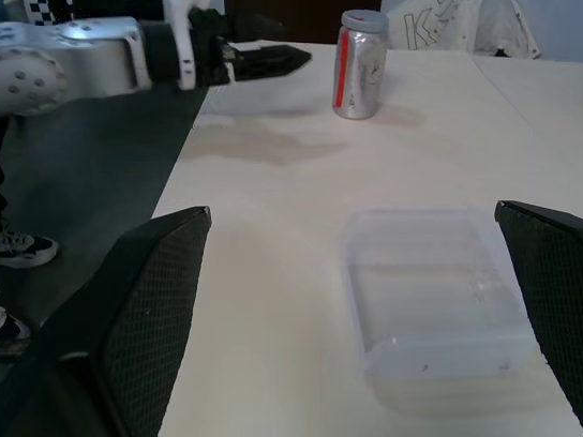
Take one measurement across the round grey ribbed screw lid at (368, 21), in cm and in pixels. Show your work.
Real size ≈ 4.7 cm
Edge pixels: (342, 21), (388, 21)
Size in the image = 388 - 342 = 46 px
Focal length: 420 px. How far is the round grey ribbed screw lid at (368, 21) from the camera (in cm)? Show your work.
Depth = focal length · real size / size in the image = 420 · 4.7 / 46 = 42.9 cm
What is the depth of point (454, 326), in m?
0.265
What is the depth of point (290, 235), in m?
0.315
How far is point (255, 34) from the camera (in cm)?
39.6
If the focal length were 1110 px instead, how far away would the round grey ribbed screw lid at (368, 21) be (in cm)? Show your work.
Depth = focal length · real size / size in the image = 1110 · 4.7 / 46 = 113.4 cm
